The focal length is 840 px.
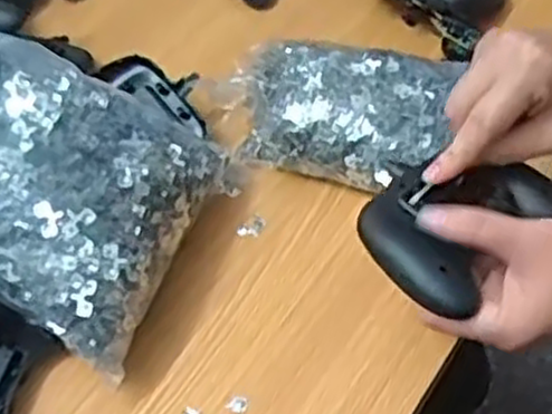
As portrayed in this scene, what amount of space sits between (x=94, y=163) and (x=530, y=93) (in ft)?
0.89

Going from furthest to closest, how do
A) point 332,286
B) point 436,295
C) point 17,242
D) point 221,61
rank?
point 221,61, point 332,286, point 17,242, point 436,295

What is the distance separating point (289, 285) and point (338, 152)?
10.0 centimetres

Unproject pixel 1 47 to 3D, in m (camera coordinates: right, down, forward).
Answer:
(-0.186, -0.109, 0.576)

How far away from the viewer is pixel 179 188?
57.0 cm

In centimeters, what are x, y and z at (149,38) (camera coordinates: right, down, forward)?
(-11.6, -15.5, 76.9)

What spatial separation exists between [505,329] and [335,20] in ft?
1.27

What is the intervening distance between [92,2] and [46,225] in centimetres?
35.7

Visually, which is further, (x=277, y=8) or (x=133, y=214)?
(x=277, y=8)

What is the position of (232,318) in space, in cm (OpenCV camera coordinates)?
(-2.8, 7.4, 57.0)

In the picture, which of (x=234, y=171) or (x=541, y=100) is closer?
(x=541, y=100)

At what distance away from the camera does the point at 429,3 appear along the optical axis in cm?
68.1

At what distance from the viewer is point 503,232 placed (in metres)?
0.44

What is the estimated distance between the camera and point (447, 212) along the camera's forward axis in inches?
17.83

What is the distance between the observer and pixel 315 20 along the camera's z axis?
2.462 ft

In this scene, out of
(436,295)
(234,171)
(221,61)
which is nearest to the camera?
(436,295)

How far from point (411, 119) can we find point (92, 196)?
22.4 centimetres

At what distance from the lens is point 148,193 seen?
550 mm

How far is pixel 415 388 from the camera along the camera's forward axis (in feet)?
1.72

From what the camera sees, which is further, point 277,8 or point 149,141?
point 277,8

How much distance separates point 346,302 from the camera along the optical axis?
557mm

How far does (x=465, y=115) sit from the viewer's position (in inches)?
18.65

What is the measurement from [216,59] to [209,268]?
0.22 metres
